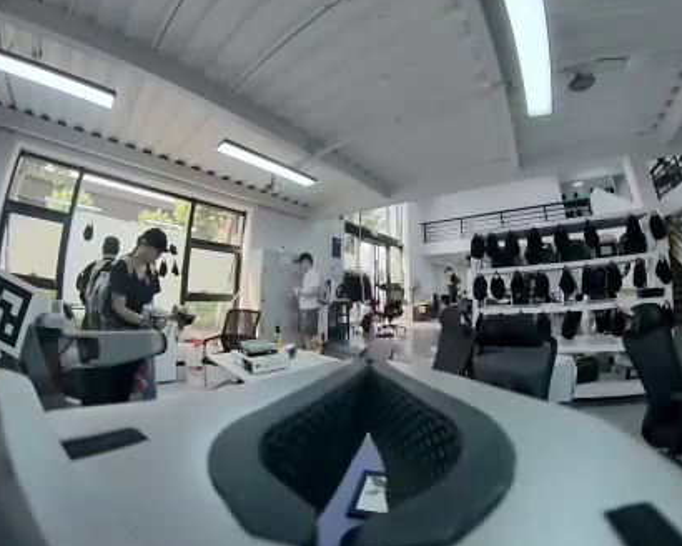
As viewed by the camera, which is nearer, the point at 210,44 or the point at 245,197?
the point at 210,44

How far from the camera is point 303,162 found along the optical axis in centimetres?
292.2

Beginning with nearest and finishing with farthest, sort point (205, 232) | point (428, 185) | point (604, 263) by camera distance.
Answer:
point (604, 263) < point (428, 185) < point (205, 232)

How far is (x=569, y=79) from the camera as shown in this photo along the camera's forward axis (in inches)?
46.60

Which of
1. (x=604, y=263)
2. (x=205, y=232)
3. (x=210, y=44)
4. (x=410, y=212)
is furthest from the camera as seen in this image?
(x=410, y=212)

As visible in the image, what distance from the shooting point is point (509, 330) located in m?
1.196

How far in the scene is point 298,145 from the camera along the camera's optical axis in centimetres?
242.8

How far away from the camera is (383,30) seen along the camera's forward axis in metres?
1.194

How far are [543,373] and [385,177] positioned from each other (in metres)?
3.146

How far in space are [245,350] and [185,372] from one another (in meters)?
2.178

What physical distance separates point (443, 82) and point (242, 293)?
414.8 cm

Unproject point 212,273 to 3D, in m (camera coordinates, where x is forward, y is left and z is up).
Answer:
(4.032, 2.138, -0.047)

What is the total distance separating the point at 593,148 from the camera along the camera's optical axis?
190.2 cm

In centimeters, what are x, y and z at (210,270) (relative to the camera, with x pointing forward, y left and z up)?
(401.0, 215.9, 0.7)

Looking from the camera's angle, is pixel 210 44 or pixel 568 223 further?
pixel 568 223

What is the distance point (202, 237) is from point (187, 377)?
2124 millimetres

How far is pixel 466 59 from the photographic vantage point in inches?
51.39

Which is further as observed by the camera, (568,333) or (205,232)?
(205,232)

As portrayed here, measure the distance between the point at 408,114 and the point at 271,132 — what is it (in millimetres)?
1333

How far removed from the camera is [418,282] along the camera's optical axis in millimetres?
5288

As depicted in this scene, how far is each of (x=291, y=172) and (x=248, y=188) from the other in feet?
5.736

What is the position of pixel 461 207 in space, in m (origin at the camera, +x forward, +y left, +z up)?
(5.366, -2.847, 1.530)

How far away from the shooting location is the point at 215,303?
13.339 feet
